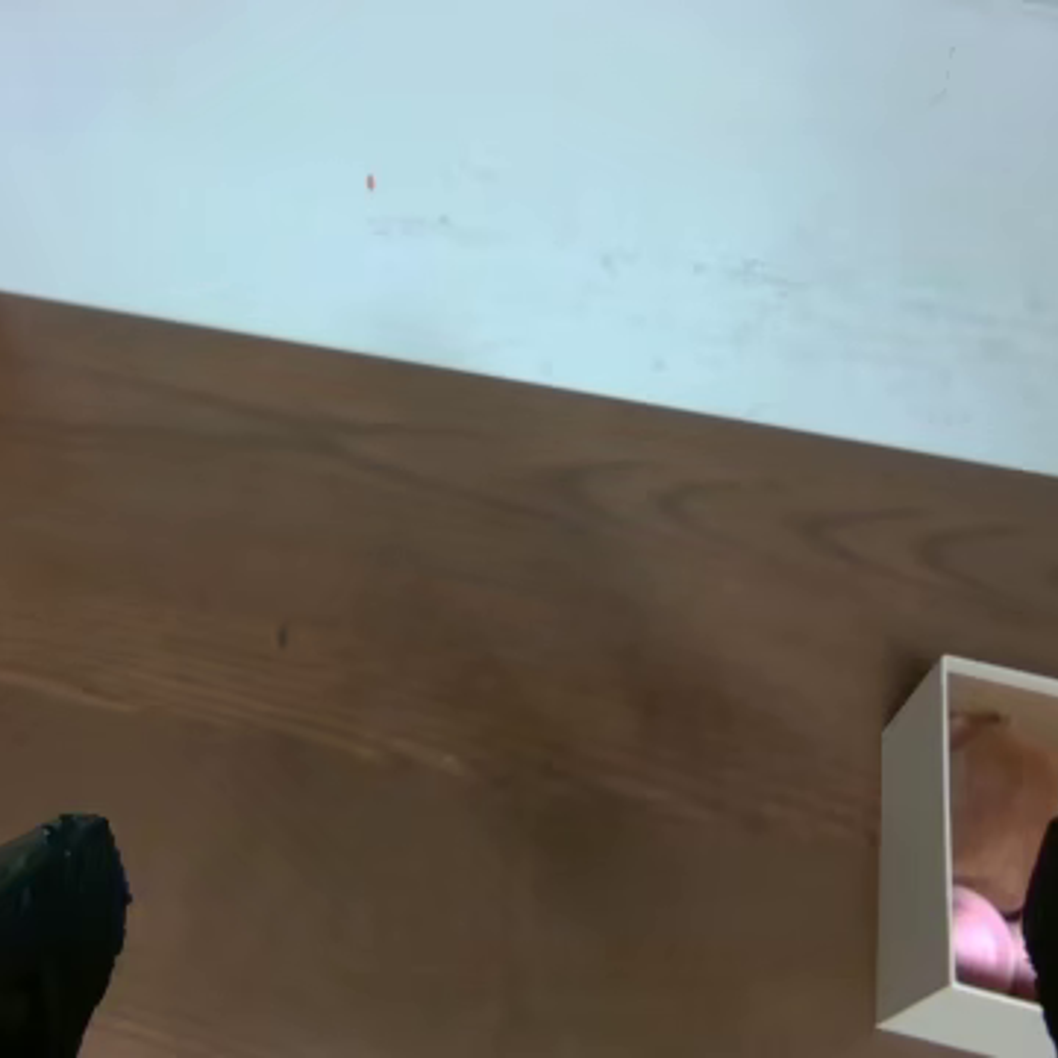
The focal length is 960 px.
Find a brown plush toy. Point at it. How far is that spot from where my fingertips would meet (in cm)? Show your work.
Where the fingertips would meet: at (548, 868), depth ≈ 9.5 cm
Brown plush toy: at (1006, 768), depth ≈ 52.8 cm
Ahead = object depth - fingertip depth = 52.8 - 9.5 = 43.3 cm
Right of the fingertips ≈ 25.0 cm
Down from the fingertips ≈ 9.9 cm
Distance = √(ahead² + right² + down²) = √(43.3² + 25.0² + 9.9²) = 51.0 cm
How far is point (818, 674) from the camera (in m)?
0.660
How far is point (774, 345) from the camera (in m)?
0.730
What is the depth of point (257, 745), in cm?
59.5
